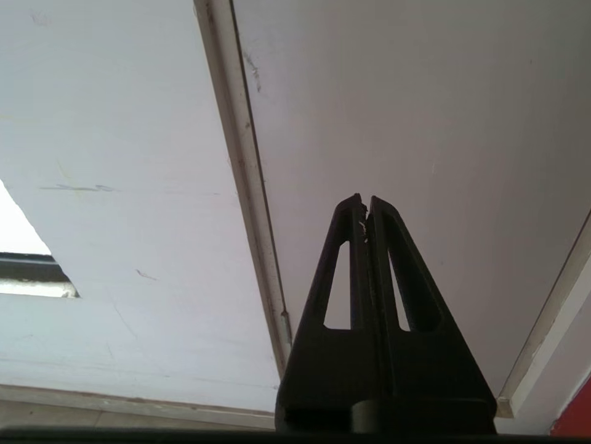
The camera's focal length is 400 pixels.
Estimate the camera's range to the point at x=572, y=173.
Approximately 53.0 cm.

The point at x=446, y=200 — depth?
Approximately 59.9 cm.

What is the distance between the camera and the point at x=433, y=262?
Approximately 68.3 cm.

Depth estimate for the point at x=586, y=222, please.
Approximately 57.8 cm.

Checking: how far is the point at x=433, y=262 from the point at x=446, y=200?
Approximately 13.4 cm.

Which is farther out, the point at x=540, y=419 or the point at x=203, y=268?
The point at x=540, y=419.

